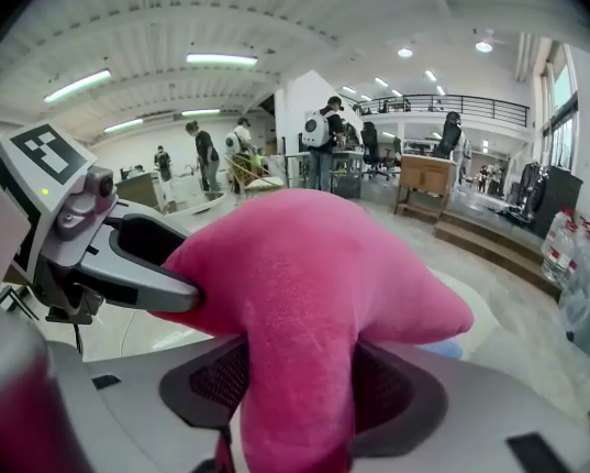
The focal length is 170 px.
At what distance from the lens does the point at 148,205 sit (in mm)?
1609

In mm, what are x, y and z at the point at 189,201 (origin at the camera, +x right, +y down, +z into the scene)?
(-751, -258, 1083)

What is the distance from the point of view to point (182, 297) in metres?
0.105

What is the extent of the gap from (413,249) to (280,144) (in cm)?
448.6

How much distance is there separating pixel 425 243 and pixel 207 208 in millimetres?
1726

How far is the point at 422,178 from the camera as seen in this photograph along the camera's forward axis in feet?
5.194

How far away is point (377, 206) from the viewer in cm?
236.7

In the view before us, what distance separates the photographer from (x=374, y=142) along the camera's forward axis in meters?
2.922

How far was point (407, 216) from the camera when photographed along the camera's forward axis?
6.418 ft

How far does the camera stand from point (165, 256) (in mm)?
157

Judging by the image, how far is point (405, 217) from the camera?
1.914m

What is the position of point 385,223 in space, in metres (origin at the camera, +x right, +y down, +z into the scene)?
(0.999, -0.155, 1.718)

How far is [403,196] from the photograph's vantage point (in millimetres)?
2121

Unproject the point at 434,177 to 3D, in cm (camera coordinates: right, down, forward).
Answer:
(151.5, -68.2, 146.6)
